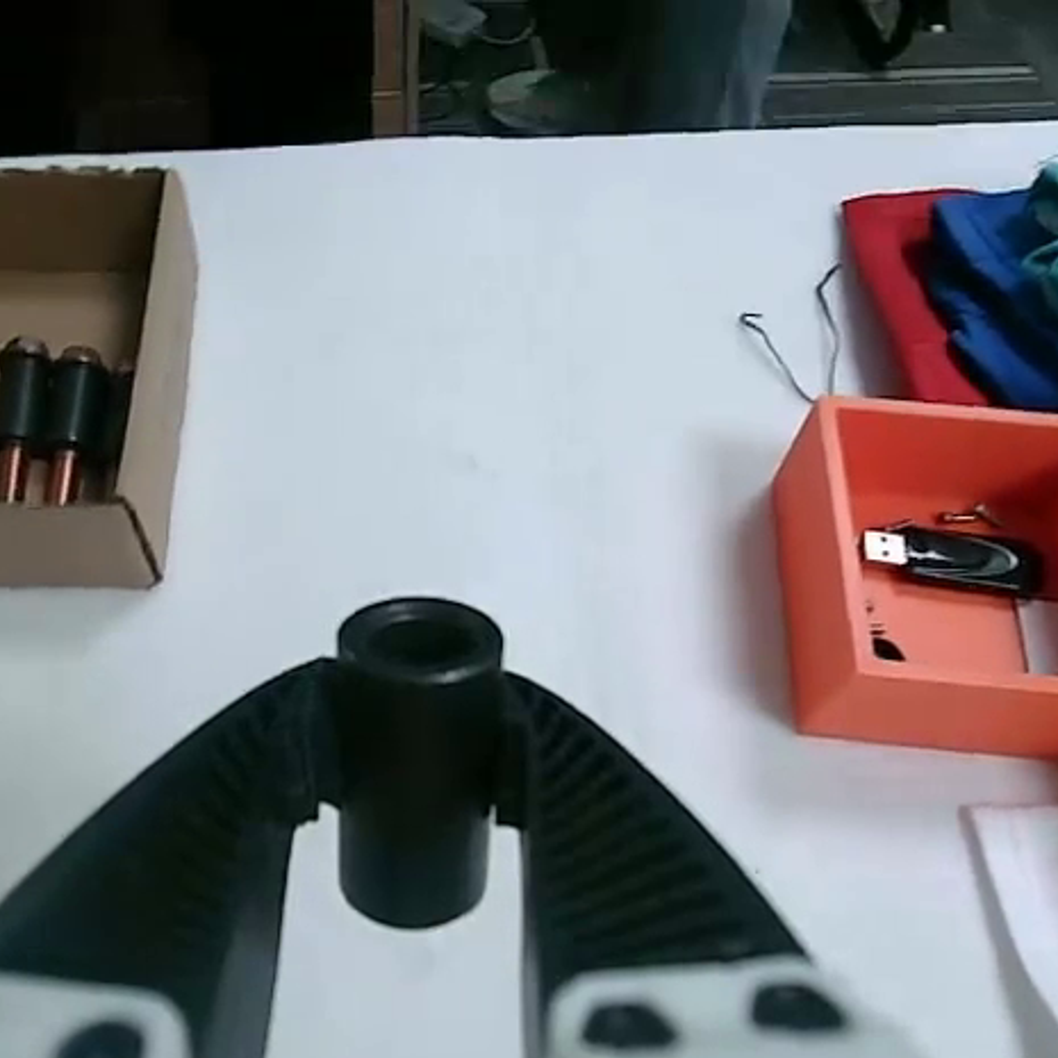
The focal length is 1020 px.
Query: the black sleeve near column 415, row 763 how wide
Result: 2.0 centimeters
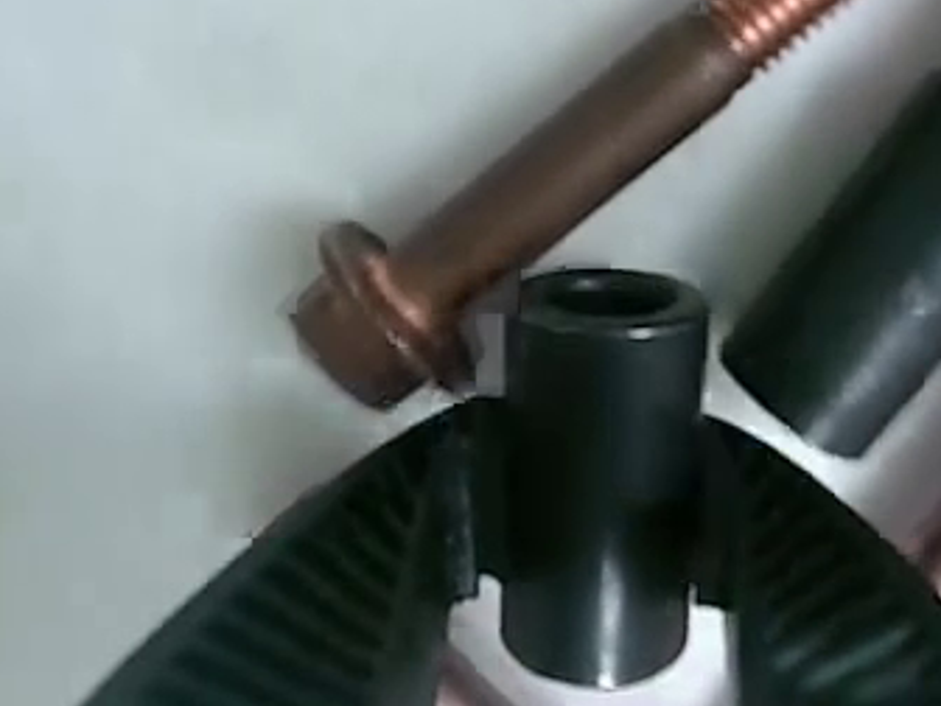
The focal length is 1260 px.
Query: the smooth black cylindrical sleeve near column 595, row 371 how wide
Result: 1.8 centimeters
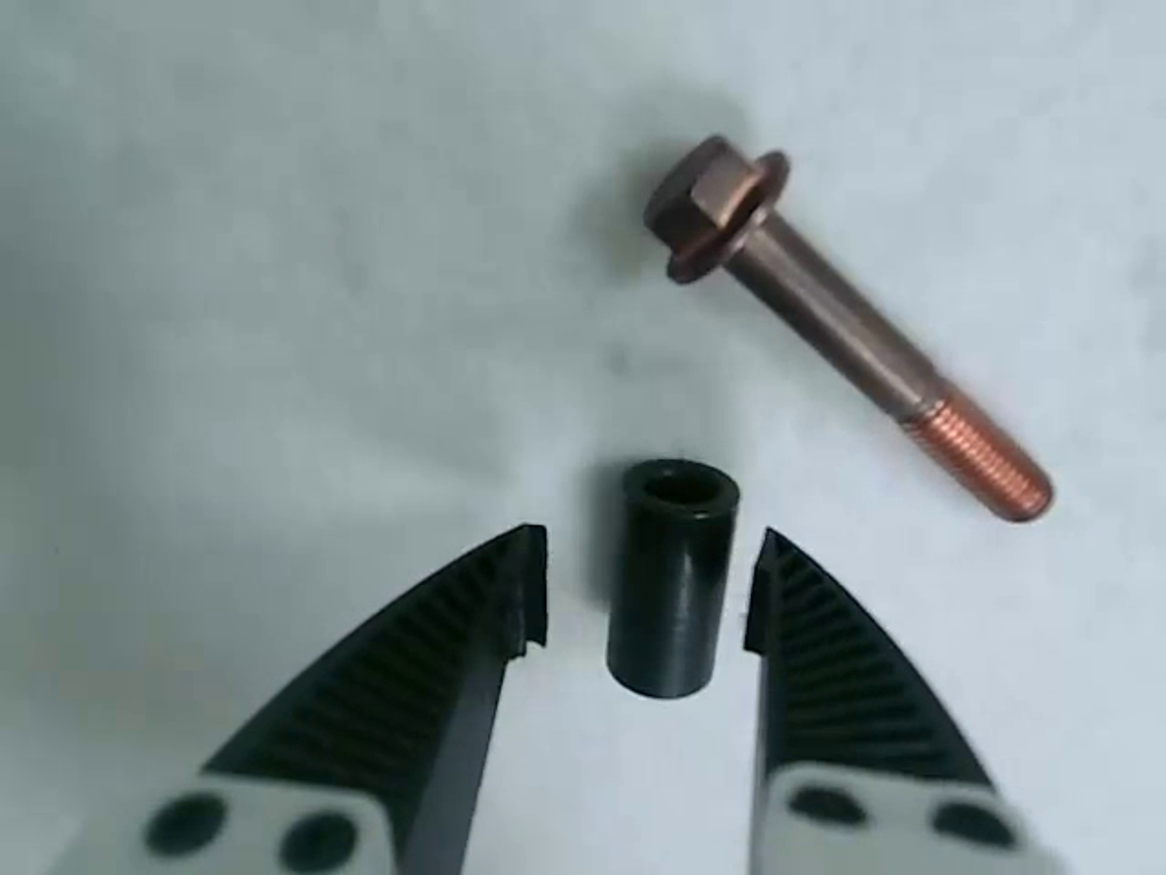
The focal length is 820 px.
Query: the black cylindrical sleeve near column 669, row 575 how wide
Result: 1.7 centimeters
